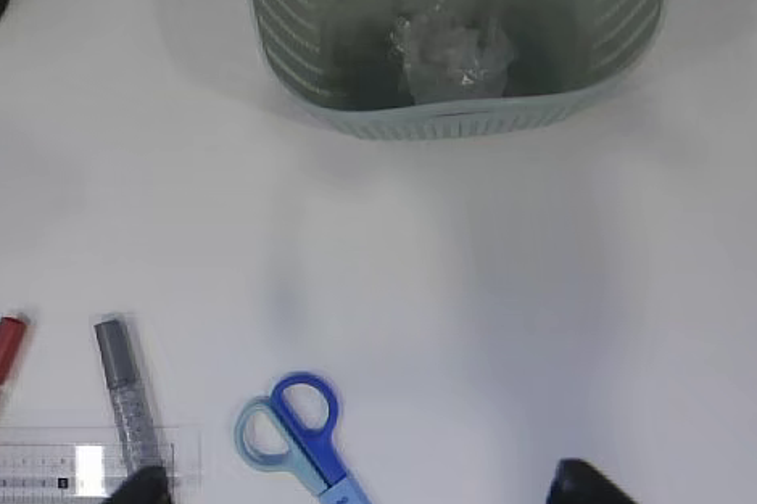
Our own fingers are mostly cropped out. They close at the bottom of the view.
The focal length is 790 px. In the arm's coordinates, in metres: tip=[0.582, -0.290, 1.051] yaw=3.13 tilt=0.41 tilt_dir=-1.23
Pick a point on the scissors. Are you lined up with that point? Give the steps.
Scissors: at (311, 459)
Spot straight below the gripper: (424, 349)
Offset right in the picture ≈ -0.053 m
Offset up in the picture ≈ -0.053 m
Picture right, in the arm's axes = (cos(yaw), sin(yaw)) = (cos(3.13), sin(3.13)) = (-1.000, 0.012)
Picture up, in the arm's axes = (-sin(yaw), cos(yaw)) = (-0.012, -1.000)
Move = offset right * picture right + offset up * picture up = -0.053 * (-1.000, 0.012) + (-0.053) * (-0.012, -1.000) = (0.054, 0.052) m
Target = tip + move = (0.582, -0.290) + (0.054, 0.052) = (0.636, -0.238) m
Length of the move = sqrt(0.054^2 + 0.052^2) = 0.075 m
Lined up (within 0.02 m)? 0.075 >= 0.02, so no
